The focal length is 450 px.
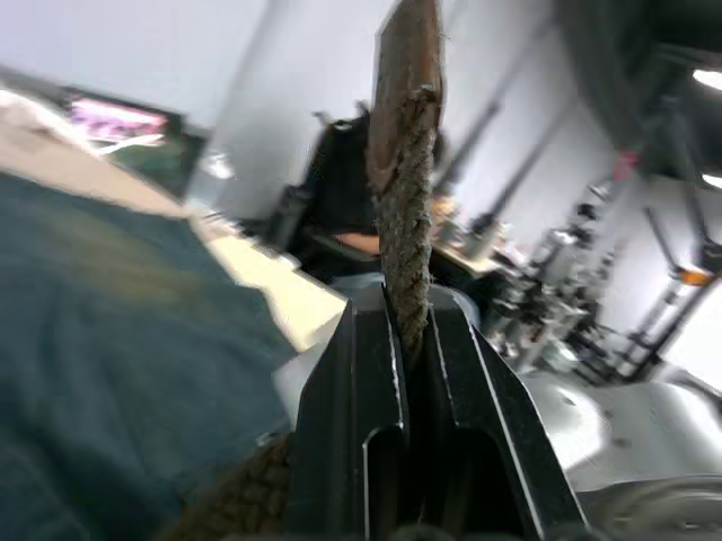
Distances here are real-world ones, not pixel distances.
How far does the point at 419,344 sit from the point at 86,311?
30.4 cm

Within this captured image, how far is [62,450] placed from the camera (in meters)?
0.205

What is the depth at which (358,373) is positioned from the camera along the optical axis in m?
0.064

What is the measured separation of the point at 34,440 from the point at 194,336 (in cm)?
14.8

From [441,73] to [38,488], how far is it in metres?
0.223

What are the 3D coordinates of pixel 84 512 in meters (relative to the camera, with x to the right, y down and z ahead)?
(-0.118, 0.103, 0.187)

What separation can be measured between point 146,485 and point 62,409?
5.9 cm

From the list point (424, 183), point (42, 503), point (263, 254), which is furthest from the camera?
point (263, 254)

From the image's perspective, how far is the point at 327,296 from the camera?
62.3 cm

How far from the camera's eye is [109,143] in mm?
808

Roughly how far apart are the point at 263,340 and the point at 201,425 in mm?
131

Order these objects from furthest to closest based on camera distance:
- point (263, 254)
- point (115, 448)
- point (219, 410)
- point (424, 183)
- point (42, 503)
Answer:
point (263, 254)
point (219, 410)
point (115, 448)
point (42, 503)
point (424, 183)

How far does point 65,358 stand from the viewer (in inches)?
10.08

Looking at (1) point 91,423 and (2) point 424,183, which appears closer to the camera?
(2) point 424,183

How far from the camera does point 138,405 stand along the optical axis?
0.257m

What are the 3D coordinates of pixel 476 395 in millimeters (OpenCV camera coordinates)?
(16, 18, 63)

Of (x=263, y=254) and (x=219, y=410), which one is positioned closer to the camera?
(x=219, y=410)

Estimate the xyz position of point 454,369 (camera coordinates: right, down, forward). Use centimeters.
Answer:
(1.4, 1.5, 6.5)

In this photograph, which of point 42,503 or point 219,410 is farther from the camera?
point 219,410

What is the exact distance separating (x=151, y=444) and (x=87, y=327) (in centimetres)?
10.1

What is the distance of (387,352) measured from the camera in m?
0.067

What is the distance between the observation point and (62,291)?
1.001 feet

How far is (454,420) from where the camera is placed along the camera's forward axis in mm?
60
